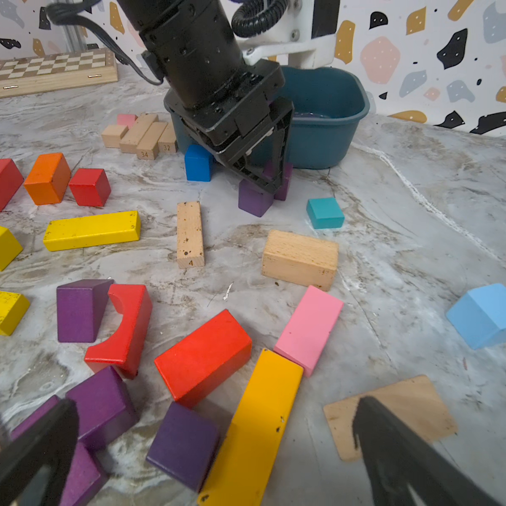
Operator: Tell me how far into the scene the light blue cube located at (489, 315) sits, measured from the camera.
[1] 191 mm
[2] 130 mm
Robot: 1
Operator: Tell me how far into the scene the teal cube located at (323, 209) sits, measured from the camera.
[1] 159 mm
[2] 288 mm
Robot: 2
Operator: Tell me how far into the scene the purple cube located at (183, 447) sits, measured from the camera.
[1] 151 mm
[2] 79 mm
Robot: 1
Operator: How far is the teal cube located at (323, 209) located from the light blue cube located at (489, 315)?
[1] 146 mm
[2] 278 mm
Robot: 1
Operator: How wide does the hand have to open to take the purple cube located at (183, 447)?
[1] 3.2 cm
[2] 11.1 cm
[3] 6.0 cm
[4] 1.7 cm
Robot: 1
